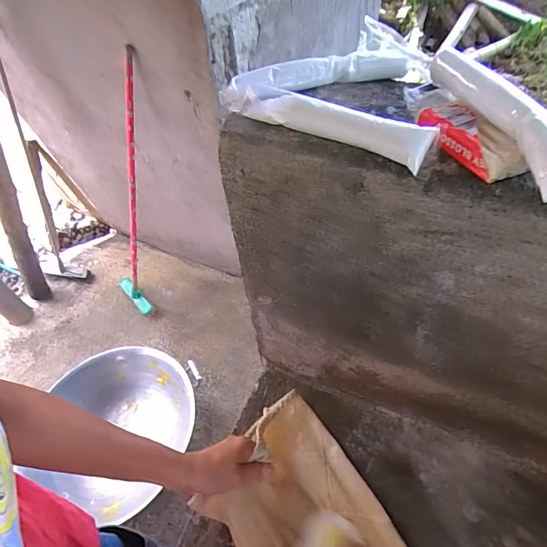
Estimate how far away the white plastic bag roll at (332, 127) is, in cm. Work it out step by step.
Edges: (222, 95), (429, 149)
Actual size ≈ 15.6 cm
Size in the image = √((429 - 222)² + (149 - 95)²) = 214 px
Focal length ≈ 370 px
Distance = focal length × actual size / size in the image = 370 × 15.6 / 214 = 27.0 cm
